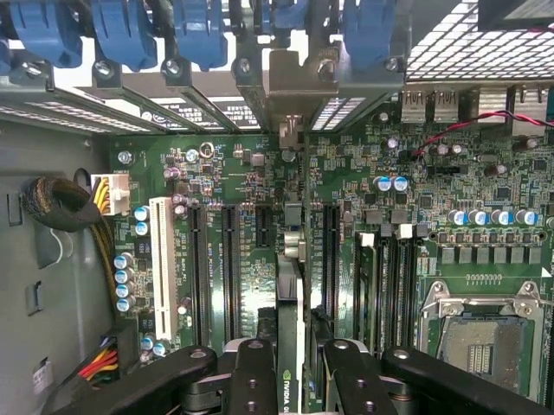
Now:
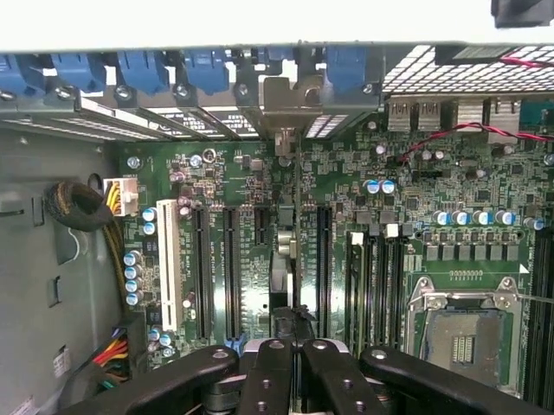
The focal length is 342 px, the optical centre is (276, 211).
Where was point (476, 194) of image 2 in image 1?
[495, 191]
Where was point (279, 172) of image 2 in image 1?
[282, 168]
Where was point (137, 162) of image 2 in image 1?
[128, 157]
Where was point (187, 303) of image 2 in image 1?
[182, 310]
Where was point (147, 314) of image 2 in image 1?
[139, 321]
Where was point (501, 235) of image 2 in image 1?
[522, 236]
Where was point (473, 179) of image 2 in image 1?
[492, 175]
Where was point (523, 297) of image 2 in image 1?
[545, 303]
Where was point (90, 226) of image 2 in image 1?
[73, 226]
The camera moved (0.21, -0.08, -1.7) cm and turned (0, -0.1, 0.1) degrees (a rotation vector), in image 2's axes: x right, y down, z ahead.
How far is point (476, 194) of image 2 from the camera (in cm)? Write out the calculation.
Match in image 1: (495, 191)
Lens distortion: small
With the camera's turn undone = (495, 191) rotated by (0, 0.1, -0.1) degrees = (496, 191)
Shift in x = 496 - 476 = 20 px
Pixels from centre = 496 - 276 = 220 px
Depth = (focal length · move right - pixels from centre · move ahead) / shift = (342 · 0.21 - 220 · (-1.7)) / 20 = (71.82 - (-374)) / 20 = 445.82 / 20 = 22.3 cm
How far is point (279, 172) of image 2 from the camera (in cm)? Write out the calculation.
Match in image 1: (282, 168)
Lens distortion: small
With the camera's turn undone = (282, 168) rotated by (0, 0.1, -0.1) degrees = (283, 168)
Shift in x = 283 - 279 = 4 px, too small to triangulate
Depth by eye ≈ 22.3 cm
